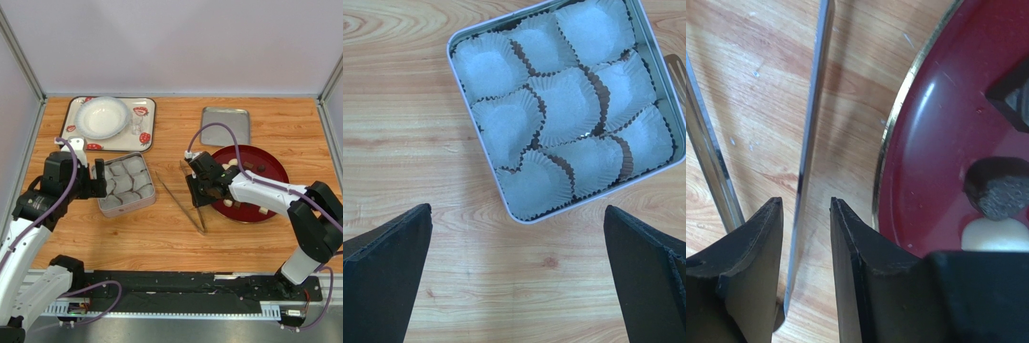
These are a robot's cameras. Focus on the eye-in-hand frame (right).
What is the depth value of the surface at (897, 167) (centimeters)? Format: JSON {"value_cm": 16.5}
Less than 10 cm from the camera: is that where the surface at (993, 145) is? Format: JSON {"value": false}
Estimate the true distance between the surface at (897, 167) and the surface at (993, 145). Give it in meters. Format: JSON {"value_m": 0.047}
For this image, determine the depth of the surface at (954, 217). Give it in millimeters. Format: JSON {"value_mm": 181}
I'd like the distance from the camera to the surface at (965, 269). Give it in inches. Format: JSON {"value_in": 1.4}
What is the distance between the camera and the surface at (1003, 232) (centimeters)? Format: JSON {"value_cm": 17.2}
